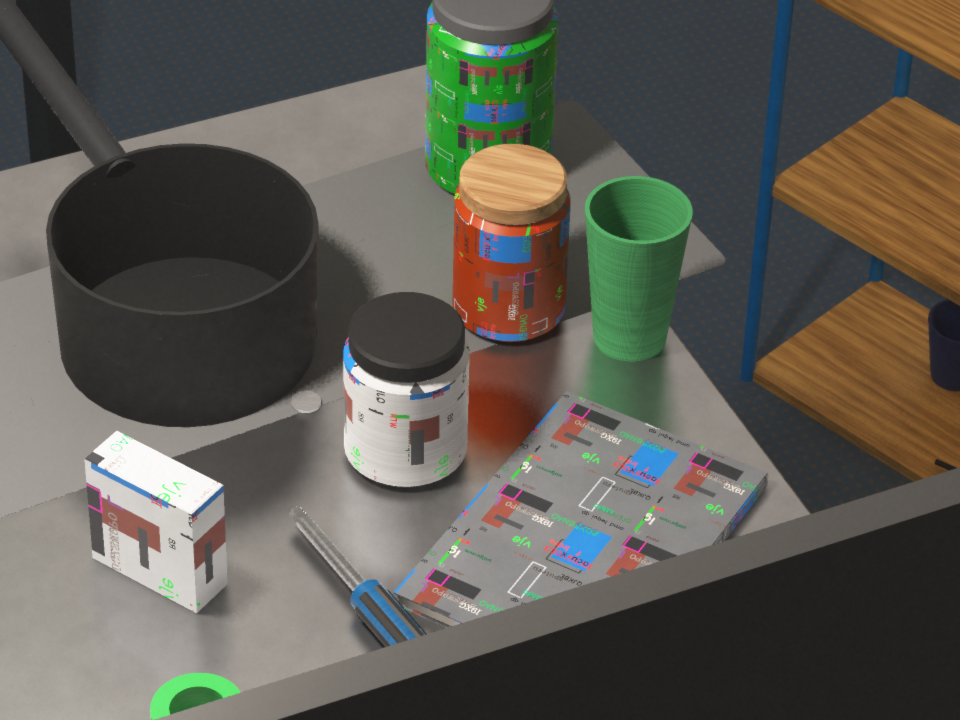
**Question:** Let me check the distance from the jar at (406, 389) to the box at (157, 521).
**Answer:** 0.17 m.

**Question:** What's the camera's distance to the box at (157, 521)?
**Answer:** 1.85 m.

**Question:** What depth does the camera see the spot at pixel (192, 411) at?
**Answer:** 2.00 m.

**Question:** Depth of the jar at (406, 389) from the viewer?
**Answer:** 1.91 m.

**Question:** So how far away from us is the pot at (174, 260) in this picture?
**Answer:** 2.12 m.

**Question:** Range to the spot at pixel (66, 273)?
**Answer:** 1.97 m.

